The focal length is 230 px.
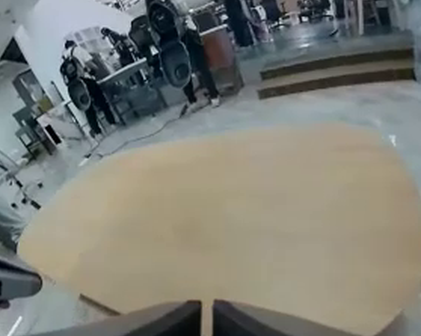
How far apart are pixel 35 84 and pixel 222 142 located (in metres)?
5.849

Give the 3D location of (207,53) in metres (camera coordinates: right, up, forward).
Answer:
(-0.029, 1.246, 2.366)

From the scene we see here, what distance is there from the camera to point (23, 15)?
299.7cm

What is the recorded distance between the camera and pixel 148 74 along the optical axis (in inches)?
126.17

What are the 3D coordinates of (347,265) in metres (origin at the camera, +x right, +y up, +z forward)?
(0.149, -0.103, 0.212)

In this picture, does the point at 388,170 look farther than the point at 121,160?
No

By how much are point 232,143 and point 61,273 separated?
1.510 ft

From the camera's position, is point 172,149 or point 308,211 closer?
point 308,211

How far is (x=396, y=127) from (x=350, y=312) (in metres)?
1.350

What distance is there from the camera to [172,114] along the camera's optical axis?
280.2 cm

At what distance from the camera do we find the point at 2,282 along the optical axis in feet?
0.566

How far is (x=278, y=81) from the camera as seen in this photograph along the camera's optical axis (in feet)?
6.920

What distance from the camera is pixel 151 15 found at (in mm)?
1956

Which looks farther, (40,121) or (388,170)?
(40,121)

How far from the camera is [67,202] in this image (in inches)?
24.69

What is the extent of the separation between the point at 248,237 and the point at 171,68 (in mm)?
2287

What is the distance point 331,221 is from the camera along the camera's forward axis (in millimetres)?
269
